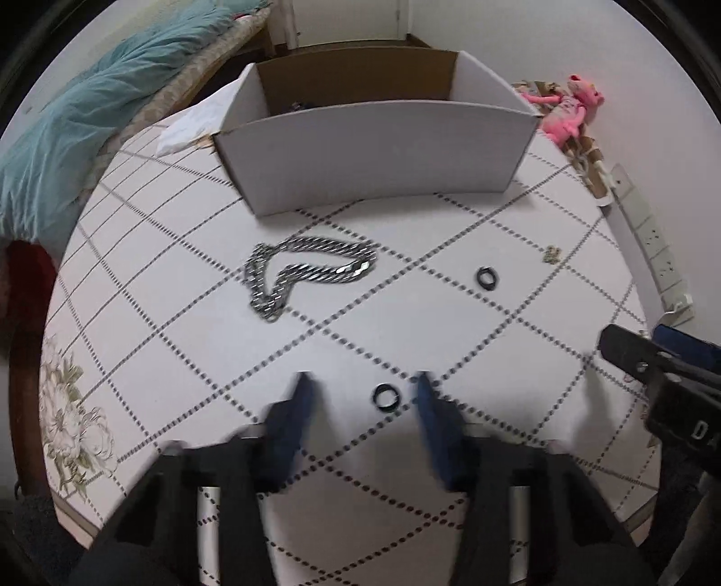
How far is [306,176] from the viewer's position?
14.4 centimetres

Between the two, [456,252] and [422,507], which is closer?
[422,507]

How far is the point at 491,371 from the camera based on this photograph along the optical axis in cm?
12.9

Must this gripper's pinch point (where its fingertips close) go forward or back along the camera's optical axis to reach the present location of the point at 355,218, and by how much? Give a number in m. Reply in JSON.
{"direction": "forward", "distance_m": 0.034}

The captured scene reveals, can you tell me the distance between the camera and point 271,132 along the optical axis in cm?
10.9

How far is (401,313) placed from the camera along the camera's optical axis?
0.465ft

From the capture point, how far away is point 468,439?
0.236ft

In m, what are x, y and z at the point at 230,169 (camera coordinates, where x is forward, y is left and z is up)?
(0.125, 0.072, 0.074)

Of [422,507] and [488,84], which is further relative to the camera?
[488,84]

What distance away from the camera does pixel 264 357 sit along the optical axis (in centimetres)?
13.4

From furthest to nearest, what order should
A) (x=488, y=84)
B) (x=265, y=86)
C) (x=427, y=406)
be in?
(x=265, y=86), (x=488, y=84), (x=427, y=406)

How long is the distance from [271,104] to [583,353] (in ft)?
0.991

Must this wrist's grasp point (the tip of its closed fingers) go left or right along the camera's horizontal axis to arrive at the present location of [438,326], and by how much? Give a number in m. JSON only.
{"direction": "right", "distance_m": 0.039}

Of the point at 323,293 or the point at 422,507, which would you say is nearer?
the point at 422,507

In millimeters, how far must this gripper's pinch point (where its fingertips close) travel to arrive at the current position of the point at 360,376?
1

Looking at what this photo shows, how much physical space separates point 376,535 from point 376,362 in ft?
0.296

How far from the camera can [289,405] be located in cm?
8.4

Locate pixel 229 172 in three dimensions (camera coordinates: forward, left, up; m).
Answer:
(0.126, 0.073, 0.073)

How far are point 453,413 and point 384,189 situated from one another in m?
0.136

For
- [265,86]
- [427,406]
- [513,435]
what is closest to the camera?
[427,406]

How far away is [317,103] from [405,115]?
13.2cm

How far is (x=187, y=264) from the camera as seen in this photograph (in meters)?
0.157

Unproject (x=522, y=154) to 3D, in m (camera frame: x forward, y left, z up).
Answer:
(0.137, -0.103, 0.098)

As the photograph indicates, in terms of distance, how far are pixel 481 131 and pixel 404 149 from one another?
0.153ft

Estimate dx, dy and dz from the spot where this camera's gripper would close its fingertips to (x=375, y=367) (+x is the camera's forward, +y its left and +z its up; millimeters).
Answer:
(2, -6, 5)

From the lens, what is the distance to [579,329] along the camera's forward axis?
0.442 ft

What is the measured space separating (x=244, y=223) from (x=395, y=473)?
0.565ft
